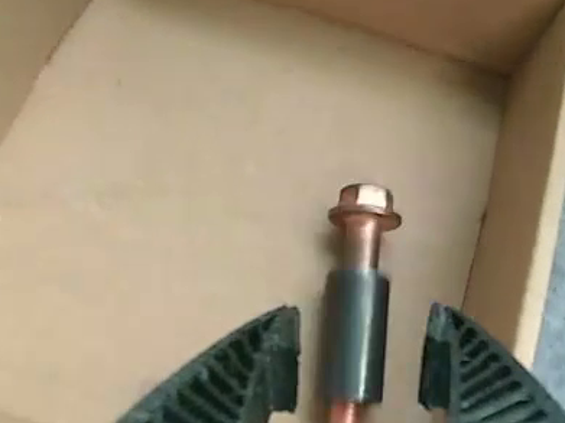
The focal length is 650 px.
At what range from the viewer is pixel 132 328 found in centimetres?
18.3

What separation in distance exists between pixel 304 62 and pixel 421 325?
93 millimetres

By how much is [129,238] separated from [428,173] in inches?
3.61

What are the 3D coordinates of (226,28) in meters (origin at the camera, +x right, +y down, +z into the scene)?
(-0.018, -0.060, 0.217)

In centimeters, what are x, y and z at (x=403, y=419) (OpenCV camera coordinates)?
(3.3, 5.6, 17.5)

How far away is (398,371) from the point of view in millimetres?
180

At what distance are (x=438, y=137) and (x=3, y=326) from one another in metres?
0.14

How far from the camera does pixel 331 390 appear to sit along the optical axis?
0.17m

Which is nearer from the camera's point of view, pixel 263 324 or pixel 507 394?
pixel 507 394

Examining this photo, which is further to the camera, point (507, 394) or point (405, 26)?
point (405, 26)

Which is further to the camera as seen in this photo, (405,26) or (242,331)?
(405,26)

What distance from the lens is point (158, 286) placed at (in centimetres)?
18.7

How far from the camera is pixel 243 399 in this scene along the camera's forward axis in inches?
3.96

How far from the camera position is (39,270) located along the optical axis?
188 millimetres

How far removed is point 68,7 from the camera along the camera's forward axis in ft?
0.68

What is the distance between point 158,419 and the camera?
9.3cm

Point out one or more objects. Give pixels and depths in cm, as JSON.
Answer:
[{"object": "box floor", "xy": [165, 186], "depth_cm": 19.7}]

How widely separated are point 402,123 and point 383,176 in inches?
0.79
